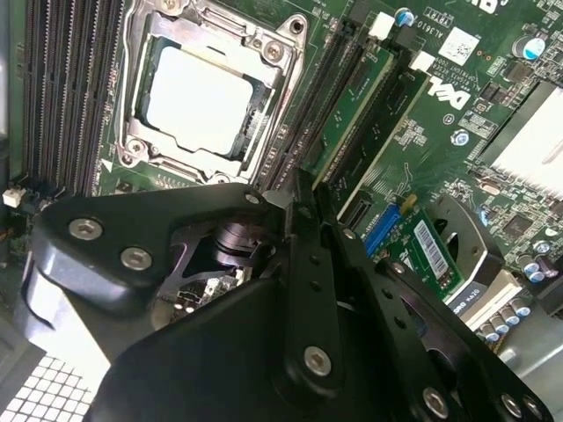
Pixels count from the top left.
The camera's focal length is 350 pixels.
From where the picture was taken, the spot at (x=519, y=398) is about 8.3 centimeters away.
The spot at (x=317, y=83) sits 15.8 centimeters from the camera.
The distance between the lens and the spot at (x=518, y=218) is 18.8 centimeters.
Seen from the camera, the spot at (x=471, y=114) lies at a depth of 16.2 centimeters.
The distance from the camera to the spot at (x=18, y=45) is 15.7 centimeters.
